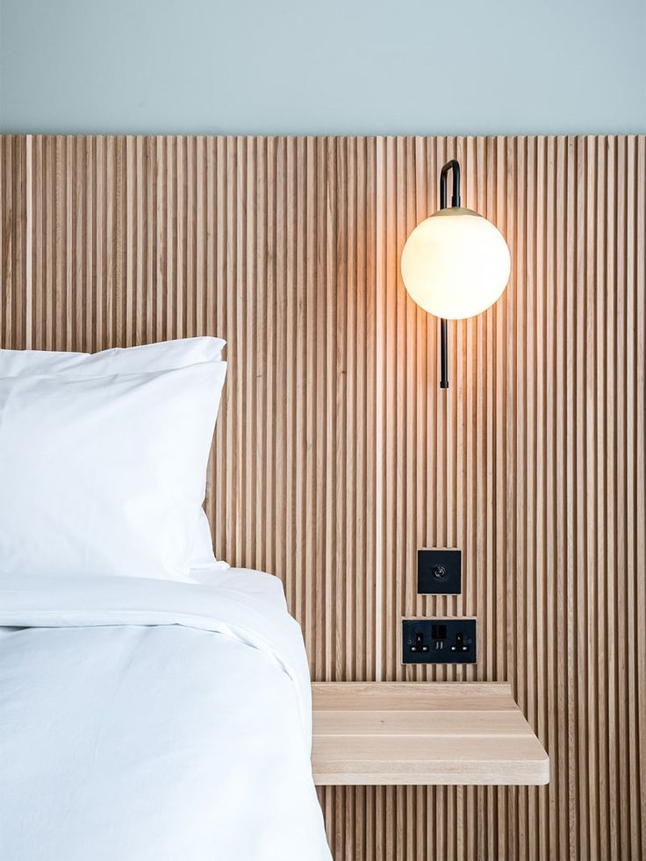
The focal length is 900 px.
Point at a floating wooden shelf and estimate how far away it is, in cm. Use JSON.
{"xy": [422, 735], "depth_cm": 163.2}
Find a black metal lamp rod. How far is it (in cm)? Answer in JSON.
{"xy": [443, 204], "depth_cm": 178.1}
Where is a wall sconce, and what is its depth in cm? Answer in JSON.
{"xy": [454, 262], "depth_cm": 168.3}
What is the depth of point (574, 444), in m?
1.854
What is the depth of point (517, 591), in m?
1.843
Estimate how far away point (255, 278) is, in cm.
184.4
